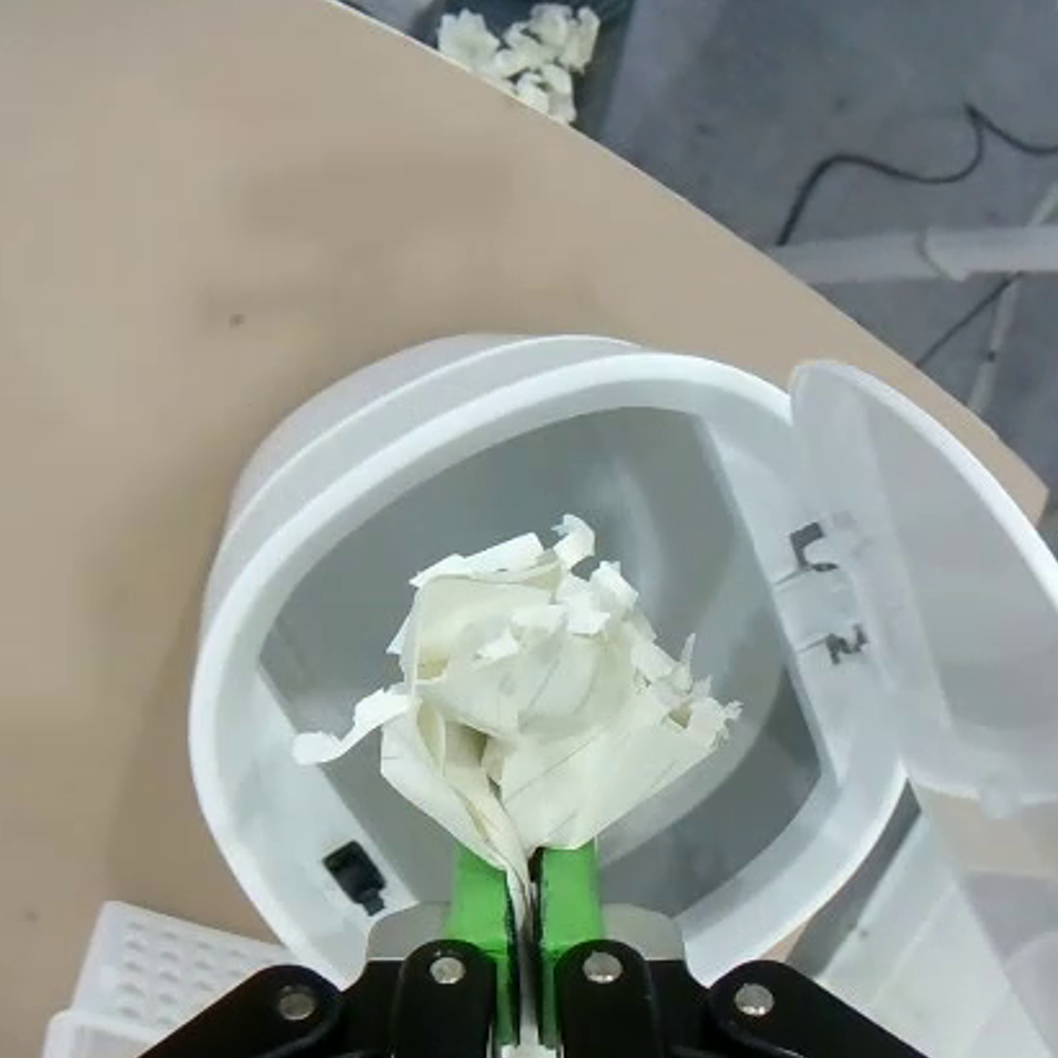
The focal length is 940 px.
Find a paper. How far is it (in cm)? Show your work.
Pixel: (539, 714)
Edge pixels: (411, 800), (636, 600)
Apparent size = sqrt((636 - 411)**2 + (800 - 600)**2) = 301 px
True size ~ 4.1 cm
Depth = focal length * true size / apparent size = 940 * 4.1 / 301 = 12.8 cm
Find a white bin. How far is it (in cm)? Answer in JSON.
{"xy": [835, 678], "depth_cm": 18.6}
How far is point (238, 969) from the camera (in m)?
0.276
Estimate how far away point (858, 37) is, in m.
1.134
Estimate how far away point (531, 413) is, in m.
0.145
